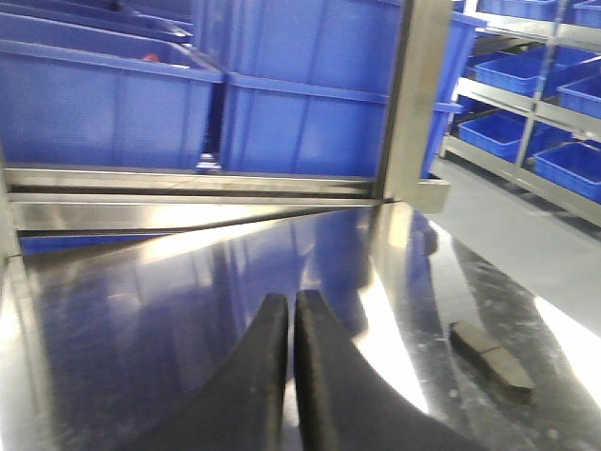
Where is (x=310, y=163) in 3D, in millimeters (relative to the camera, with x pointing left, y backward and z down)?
(-18, -836, -112)

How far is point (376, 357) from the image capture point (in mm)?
488

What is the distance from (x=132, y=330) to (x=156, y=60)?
584 millimetres

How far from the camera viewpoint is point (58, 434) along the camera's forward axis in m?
0.377

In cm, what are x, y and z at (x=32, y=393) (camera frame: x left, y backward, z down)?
(23.0, -40.9, 14.4)

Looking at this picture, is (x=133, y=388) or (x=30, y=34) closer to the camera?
(x=133, y=388)

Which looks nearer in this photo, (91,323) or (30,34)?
(91,323)

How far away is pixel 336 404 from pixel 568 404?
0.477 m

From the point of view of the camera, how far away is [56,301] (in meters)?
0.520

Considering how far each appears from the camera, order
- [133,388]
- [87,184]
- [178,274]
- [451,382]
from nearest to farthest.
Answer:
[133,388] < [451,382] < [178,274] < [87,184]

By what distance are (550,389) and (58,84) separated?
67.2 cm

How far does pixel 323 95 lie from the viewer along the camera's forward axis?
771 mm

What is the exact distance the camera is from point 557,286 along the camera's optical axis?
2.170m

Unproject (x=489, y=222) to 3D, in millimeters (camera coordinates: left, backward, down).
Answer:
(-1085, -2745, -21)

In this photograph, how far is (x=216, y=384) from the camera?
0.258ft

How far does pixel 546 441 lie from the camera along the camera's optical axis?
1.373ft

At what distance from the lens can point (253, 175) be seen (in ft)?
2.478

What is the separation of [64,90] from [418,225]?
550mm

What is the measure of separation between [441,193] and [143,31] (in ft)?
2.337

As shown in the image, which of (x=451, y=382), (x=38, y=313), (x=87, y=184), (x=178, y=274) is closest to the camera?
(x=451, y=382)

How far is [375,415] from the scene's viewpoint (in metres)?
0.069

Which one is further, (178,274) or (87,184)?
(87,184)

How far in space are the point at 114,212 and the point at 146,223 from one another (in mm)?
47
